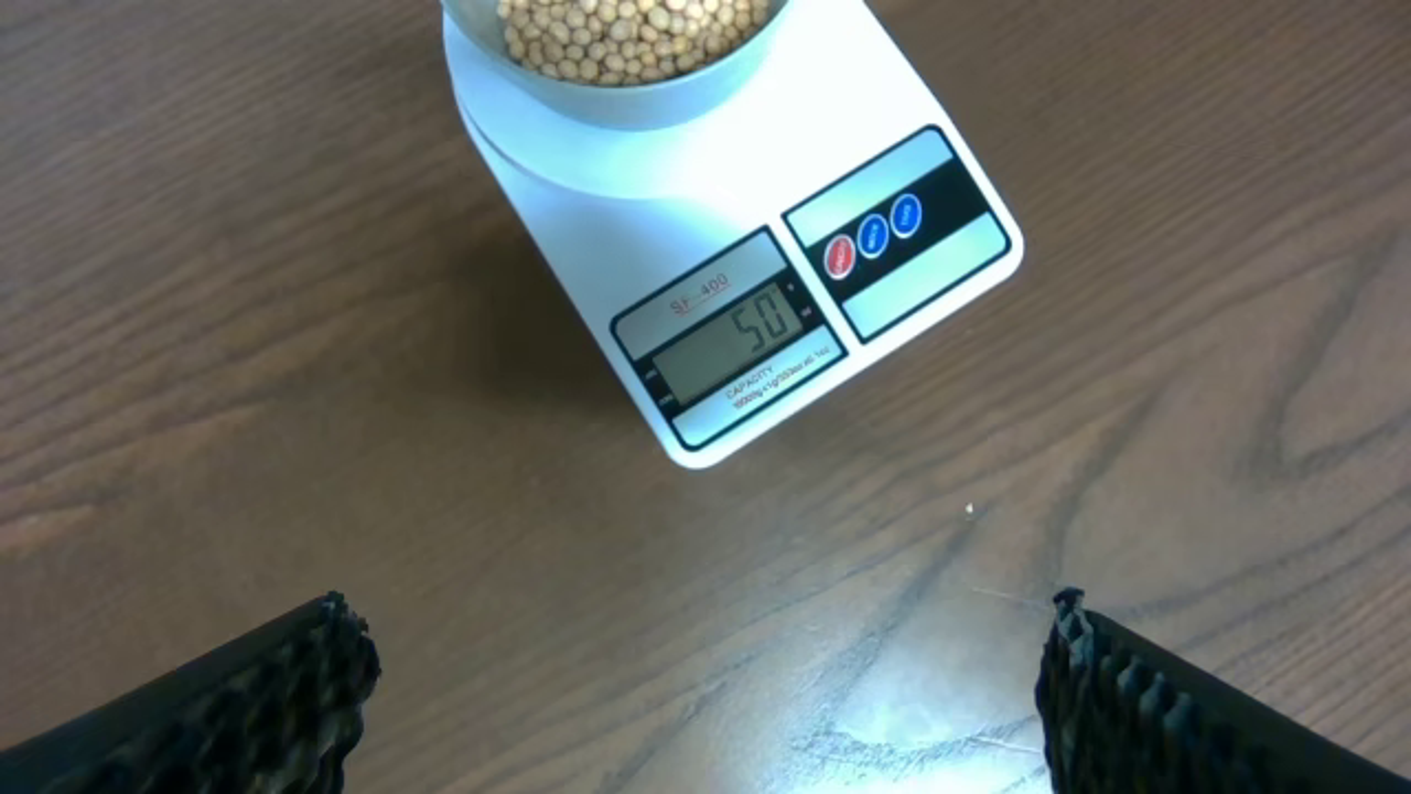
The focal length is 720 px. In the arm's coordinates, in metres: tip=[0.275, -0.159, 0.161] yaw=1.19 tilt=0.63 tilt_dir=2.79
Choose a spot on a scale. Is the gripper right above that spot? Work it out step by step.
Scale: at (766, 234)
Going straight down, the gripper lands at: (717, 572)
Offset right in the picture ~ 0.016 m
Offset up in the picture ~ 0.119 m
Picture right, in the arm's axes = (cos(yaw), sin(yaw)) = (cos(1.19), sin(1.19)) = (0.372, 0.928)
Picture up, in the arm's axes = (-sin(yaw), cos(yaw)) = (-0.928, 0.372)
Move = offset right * picture right + offset up * picture up = 0.016 * (0.372, 0.928) + 0.119 * (-0.928, 0.372) = (-0.104, 0.059) m
New position = tip + move = (0.275, -0.159) + (-0.104, 0.059) = (0.171, -0.100) m
Length of the move = sqrt((-0.104)**2 + 0.059**2) = 0.120 m
Lined up (within 0.02 m)? 0.120 >= 0.02, so no
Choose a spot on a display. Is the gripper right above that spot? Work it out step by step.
Display: at (757, 323)
Going straight down, the gripper lands at: (717, 572)
Offset right in the picture ~ 0.013 m
Offset up in the picture ~ 0.088 m
Picture right, in the arm's axes = (cos(yaw), sin(yaw)) = (cos(1.19), sin(1.19)) = (0.372, 0.928)
Picture up, in the arm's axes = (-sin(yaw), cos(yaw)) = (-0.928, 0.372)
Move = offset right * picture right + offset up * picture up = 0.013 * (0.372, 0.928) + 0.088 * (-0.928, 0.372) = (-0.077, 0.045) m
New position = tip + move = (0.275, -0.159) + (-0.077, 0.045) = (0.198, -0.114) m
Length of the move = sqrt((-0.077)**2 + 0.045**2) = 0.089 m
Lined up (within 0.02 m)? 0.089 >= 0.02, so no
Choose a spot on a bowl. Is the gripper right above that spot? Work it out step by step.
Bowl: at (653, 106)
Going straight down, the gripper lands at: (717, 572)
Offset right in the picture ~ -0.020 m
Offset up in the picture ~ 0.143 m
Picture right, in the arm's axes = (cos(yaw), sin(yaw)) = (cos(1.19), sin(1.19)) = (0.372, 0.928)
Picture up, in the arm's axes = (-sin(yaw), cos(yaw)) = (-0.928, 0.372)
Move = offset right * picture right + offset up * picture up = -0.020 * (0.372, 0.928) + 0.143 * (-0.928, 0.372) = (-0.140, 0.035) m
New position = tip + move = (0.275, -0.159) + (-0.140, 0.035) = (0.135, -0.124) m
Length of the move = sqrt((-0.140)**2 + 0.035**2) = 0.144 m
Lined up (within 0.02 m)? 0.144 >= 0.02, so no
